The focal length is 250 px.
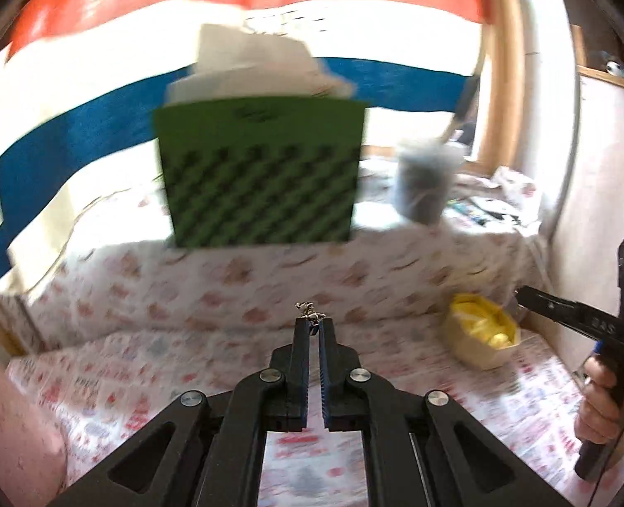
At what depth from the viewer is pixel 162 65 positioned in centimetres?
15.1

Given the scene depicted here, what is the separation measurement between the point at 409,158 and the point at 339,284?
0.171 metres

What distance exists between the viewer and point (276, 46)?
6.95 inches

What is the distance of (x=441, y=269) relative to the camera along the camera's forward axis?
12.43 inches

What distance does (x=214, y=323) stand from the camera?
30.3cm

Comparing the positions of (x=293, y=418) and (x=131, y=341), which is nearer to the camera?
(x=293, y=418)

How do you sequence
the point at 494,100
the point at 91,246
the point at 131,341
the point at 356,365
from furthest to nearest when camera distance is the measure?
1. the point at 494,100
2. the point at 131,341
3. the point at 91,246
4. the point at 356,365

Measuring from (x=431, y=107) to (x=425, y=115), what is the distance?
0.055ft

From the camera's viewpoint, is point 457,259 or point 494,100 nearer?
point 457,259

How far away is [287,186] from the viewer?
200mm

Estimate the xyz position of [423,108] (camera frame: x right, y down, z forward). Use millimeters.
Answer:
(136, -178, 253)

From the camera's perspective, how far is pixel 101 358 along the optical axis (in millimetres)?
243

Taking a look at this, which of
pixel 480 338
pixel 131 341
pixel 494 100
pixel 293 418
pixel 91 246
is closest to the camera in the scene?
pixel 293 418

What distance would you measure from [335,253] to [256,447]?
0.232 metres

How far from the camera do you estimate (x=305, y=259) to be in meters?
0.273

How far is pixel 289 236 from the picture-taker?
0.229 meters

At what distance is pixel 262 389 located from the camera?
72 mm

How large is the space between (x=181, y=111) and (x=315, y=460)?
0.318m

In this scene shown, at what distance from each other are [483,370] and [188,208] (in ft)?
1.274

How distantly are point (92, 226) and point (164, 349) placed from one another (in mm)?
196

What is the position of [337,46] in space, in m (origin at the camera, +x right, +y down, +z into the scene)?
(0.029, -0.232, 0.214)

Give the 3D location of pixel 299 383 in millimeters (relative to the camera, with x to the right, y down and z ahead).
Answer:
(-4, 44, 78)
